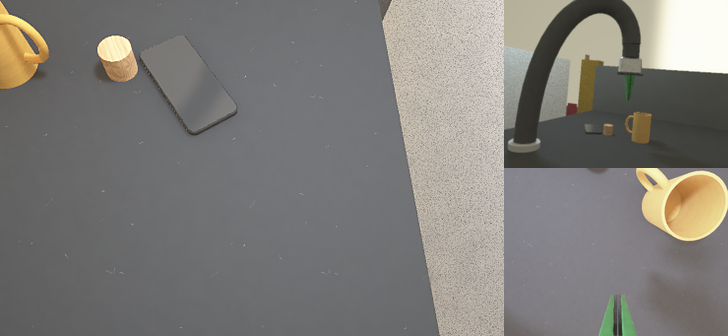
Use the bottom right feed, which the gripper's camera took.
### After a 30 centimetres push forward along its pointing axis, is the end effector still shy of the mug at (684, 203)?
No

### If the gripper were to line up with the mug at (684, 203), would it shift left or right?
From what I can see, right.

